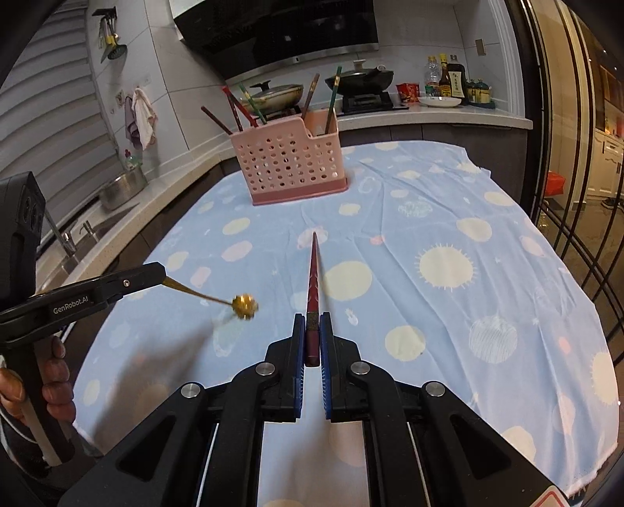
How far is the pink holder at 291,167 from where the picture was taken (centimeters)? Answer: Approximately 39.0 centimeters.
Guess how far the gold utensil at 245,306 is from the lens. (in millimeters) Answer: I'd estimate 237 millimeters.
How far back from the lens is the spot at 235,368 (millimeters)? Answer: Estimated at 194 millimeters.
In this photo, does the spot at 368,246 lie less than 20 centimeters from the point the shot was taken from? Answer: no
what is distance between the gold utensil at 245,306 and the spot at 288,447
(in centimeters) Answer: It's about 14.4 centimeters.
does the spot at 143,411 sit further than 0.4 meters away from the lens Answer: no
